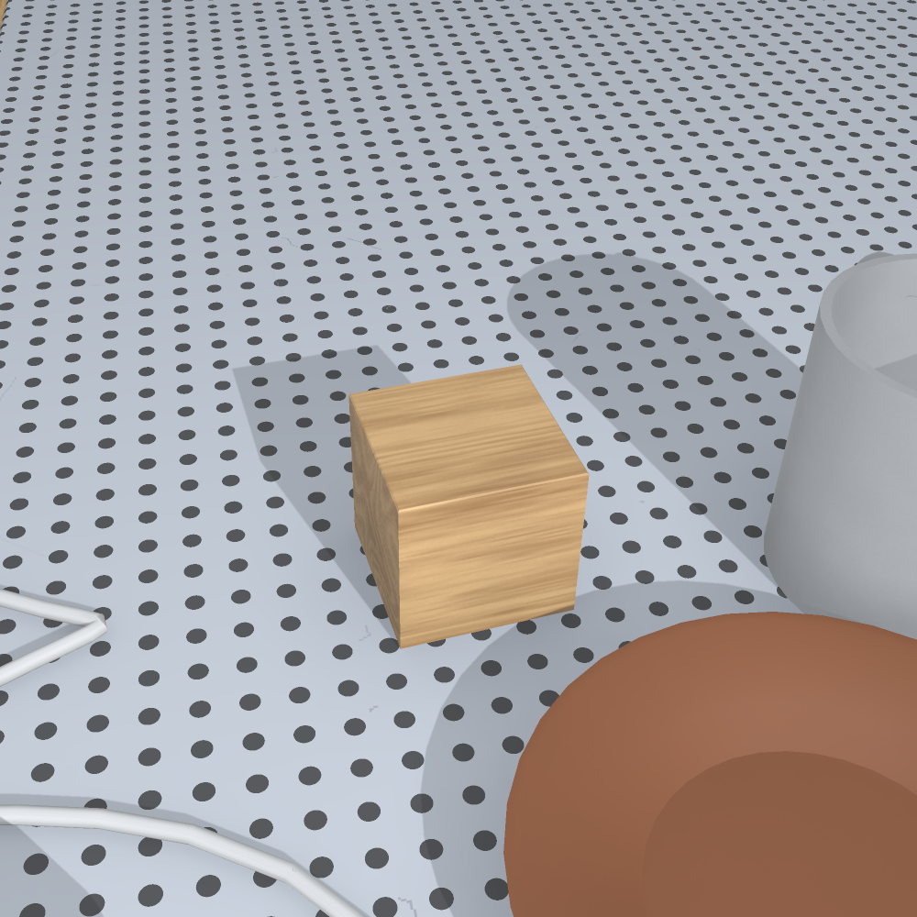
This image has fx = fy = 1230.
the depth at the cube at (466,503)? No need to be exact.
Approximately 32 cm.
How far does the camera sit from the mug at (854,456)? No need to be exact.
The camera is 32 cm from the mug at (854,456).
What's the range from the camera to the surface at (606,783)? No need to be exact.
Somewhere near 30 cm.
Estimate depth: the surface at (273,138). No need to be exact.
The surface at (273,138) sits about 60 cm away.
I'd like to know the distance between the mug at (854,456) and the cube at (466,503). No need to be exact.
Straight line: 10 cm.
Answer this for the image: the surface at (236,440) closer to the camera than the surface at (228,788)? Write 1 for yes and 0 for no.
0
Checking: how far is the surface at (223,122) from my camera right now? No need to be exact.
That's 61 cm.
